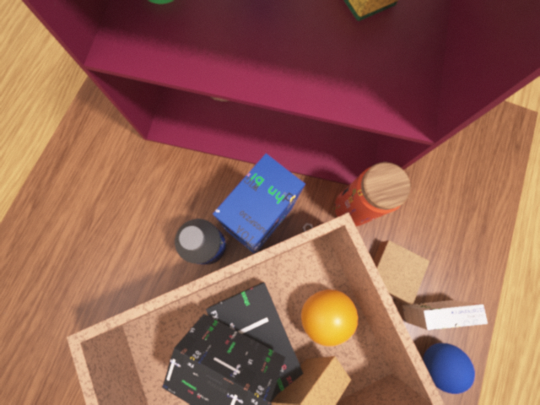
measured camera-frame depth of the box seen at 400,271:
0.483 m
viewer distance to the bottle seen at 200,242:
0.389 m
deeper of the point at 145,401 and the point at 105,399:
the point at 145,401
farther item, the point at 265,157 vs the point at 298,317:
the point at 298,317
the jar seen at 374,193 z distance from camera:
0.385 m
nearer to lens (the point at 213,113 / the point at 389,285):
the point at 389,285
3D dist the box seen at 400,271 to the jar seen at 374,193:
0.171 m
